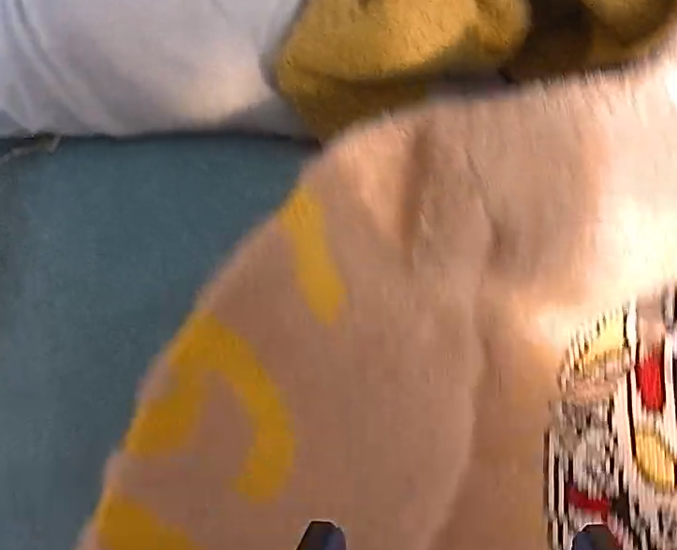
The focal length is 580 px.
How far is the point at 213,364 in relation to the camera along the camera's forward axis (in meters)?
0.189

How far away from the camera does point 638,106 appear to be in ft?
0.587

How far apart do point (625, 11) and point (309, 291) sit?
0.207m

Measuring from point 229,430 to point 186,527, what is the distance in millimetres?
35

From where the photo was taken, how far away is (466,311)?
0.240 meters

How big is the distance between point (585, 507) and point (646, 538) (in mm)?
31

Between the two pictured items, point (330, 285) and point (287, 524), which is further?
point (330, 285)

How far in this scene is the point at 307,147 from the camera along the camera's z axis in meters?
0.353

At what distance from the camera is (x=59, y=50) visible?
1.060 feet

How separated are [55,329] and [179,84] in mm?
169

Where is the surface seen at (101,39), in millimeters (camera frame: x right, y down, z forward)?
(-157, -155, 328)

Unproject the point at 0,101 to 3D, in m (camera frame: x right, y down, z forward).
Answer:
(-0.233, -0.126, 0.331)

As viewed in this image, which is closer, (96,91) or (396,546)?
(396,546)

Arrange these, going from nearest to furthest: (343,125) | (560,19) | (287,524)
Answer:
(287,524), (560,19), (343,125)

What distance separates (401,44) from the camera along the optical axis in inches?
11.65

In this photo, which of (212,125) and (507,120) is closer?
(507,120)

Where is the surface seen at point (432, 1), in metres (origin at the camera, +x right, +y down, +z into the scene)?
(0.044, -0.154, 0.291)

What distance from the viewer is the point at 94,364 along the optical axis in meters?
0.256

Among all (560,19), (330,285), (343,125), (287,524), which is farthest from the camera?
(343,125)

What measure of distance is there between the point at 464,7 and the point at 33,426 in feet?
0.989

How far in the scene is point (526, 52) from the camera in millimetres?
305

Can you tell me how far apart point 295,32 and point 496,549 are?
27.8cm

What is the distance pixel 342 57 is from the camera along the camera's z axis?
1.002 feet
